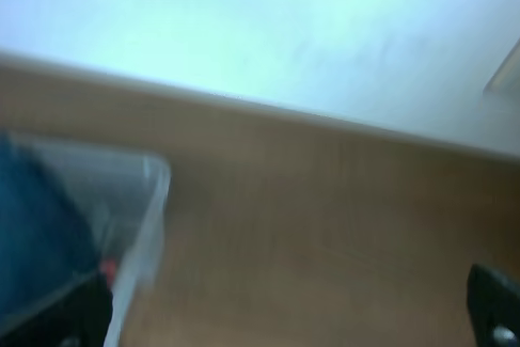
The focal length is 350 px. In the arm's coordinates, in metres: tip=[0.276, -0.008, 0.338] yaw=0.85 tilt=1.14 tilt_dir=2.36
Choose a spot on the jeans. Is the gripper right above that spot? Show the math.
Jeans: at (0, 238)
Going straight down, the gripper lands: below the picture
Gap right in the picture ≈ -0.213 m
Gap up in the picture ≈ 0.107 m
Picture right, in the arm's axes = (cos(yaw), sin(yaw)) = (cos(0.85), sin(0.85)) = (0.660, 0.751)
Picture up, in the arm's axes = (-sin(yaw), cos(yaw)) = (-0.751, 0.660)
Move = gap right × picture right + gap up × picture up = -0.213 × (0.660, 0.751) + 0.107 × (-0.751, 0.660) = (-0.221, -0.089) m
Goal = tip + move = (0.276, -0.008) + (-0.221, -0.089) = (0.055, -0.097) m
Length of the move = √((-0.221)² + (-0.089)²) = 0.238 m
Lined up (within 0.02 m)? 0.238 ≥ 0.02, so no
